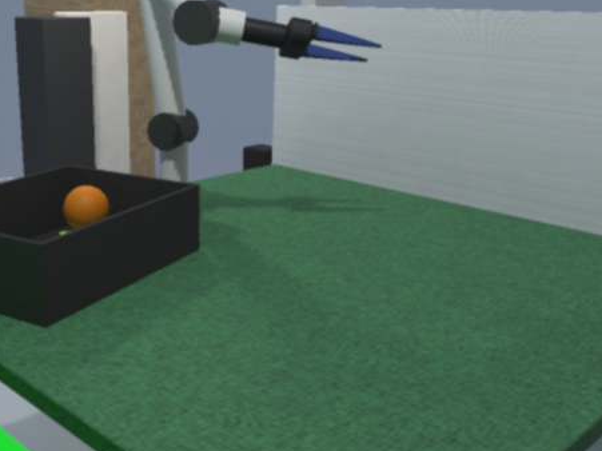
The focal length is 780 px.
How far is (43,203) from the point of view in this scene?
140.3 cm

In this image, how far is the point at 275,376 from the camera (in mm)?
940

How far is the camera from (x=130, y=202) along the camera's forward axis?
141.0 centimetres

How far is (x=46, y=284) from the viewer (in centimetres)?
101.6

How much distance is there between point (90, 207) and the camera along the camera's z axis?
1.31m

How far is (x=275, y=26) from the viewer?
1.36 meters

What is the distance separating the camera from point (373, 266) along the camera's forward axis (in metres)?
1.34

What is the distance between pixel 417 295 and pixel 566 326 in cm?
21.0

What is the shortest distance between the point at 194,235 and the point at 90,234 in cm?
29.2

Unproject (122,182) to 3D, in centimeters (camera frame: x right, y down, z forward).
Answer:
(-32.9, -8.0, 140.6)

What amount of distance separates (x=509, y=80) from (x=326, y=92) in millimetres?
466

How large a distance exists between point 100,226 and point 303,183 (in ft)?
2.77

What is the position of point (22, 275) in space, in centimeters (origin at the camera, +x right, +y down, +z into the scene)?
(-37.9, 6.8, 102.5)

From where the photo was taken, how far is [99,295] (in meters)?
1.13

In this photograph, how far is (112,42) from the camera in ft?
8.94

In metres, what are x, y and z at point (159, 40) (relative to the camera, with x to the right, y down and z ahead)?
(-0.276, -0.362, 1.498)
